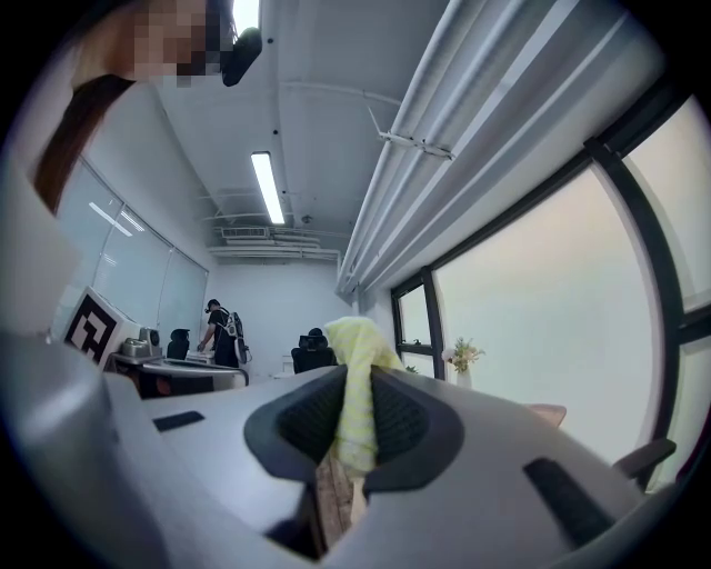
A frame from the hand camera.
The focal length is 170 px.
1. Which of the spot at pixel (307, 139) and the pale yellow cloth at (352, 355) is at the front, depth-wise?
The pale yellow cloth at (352, 355).
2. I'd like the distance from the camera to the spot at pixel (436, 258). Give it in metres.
Roughly 1.612 m.
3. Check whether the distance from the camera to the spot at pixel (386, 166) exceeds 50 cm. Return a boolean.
True
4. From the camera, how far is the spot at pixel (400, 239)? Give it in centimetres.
Roughly 168.2 cm.
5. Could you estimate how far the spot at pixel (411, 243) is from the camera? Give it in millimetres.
Roughly 1605 mm.
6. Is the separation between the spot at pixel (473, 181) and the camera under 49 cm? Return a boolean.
False
